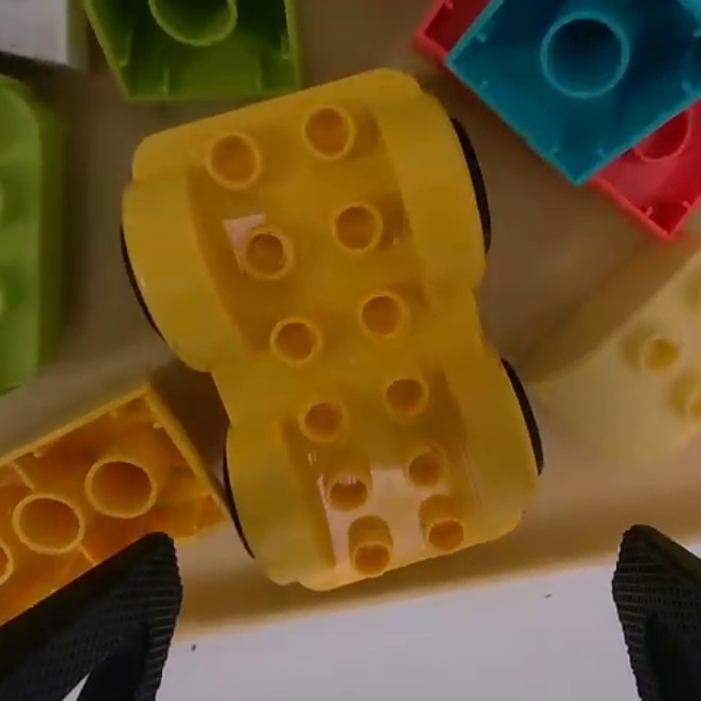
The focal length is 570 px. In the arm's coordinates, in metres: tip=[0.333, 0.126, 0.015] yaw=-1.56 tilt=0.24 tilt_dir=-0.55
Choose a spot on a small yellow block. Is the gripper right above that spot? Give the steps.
Small yellow block: at (652, 361)
Spot straight below the gripper: (388, 515)
Gap right in the picture ≈ 0.055 m
Gap up in the picture ≈ 0.026 m
Picture right, in the arm's axes = (cos(yaw), sin(yaw)) = (cos(-1.56), sin(-1.56)) = (0.011, -1.000)
Picture up, in the arm's axes = (-sin(yaw), cos(yaw)) = (1.000, 0.011)
Move = gap right × picture right + gap up × picture up = 0.055 × (0.011, -1.000) + 0.026 × (1.000, 0.011) = (0.027, -0.055) m
Target = tip + move = (0.333, 0.126) + (0.027, -0.055) = (0.360, 0.071) m
Length of the move = √(0.027² + (-0.055)²) = 0.061 m
Lined up (within 0.02 m)? 0.061 ≥ 0.02, so no
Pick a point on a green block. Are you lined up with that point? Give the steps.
Green block: at (171, 50)
Spot straight below the gripper: (388, 515)
Gap right in the picture ≈ -0.036 m
Gap up in the picture ≈ 0.084 m
Picture right, in the arm's axes = (cos(yaw), sin(yaw)) = (cos(-1.56), sin(-1.56)) = (0.011, -1.000)
Picture up, in the arm's axes = (-sin(yaw), cos(yaw)) = (1.000, 0.011)
Move = gap right × picture right + gap up × picture up = -0.036 × (0.011, -1.000) + 0.084 × (1.000, 0.011) = (0.084, 0.037) m
Target = tip + move = (0.333, 0.126) + (0.084, 0.037) = (0.417, 0.163) m
Length of the move = √(0.084² + 0.037²) = 0.092 m
Lined up (within 0.02 m)? 0.092 ≥ 0.02, so no
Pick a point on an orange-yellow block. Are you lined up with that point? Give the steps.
Orange-yellow block: at (304, 237)
Spot straight below the gripper: (388, 515)
Gap right in the picture ≈ -0.013 m
Gap up in the picture ≈ 0.052 m
Picture right, in the arm's axes = (cos(yaw), sin(yaw)) = (cos(-1.56), sin(-1.56)) = (0.011, -1.000)
Picture up, in the arm's axes = (-sin(yaw), cos(yaw)) = (1.000, 0.011)
Move = gap right × picture right + gap up × picture up = -0.013 × (0.011, -1.000) + 0.052 × (1.000, 0.011) = (0.052, 0.014) m
Target = tip + move = (0.333, 0.126) + (0.052, 0.014) = (0.385, 0.140) m
Length of the move = √(0.052² + 0.014²) = 0.054 m
Lined up (within 0.02 m)? 0.054 ≥ 0.02, so no
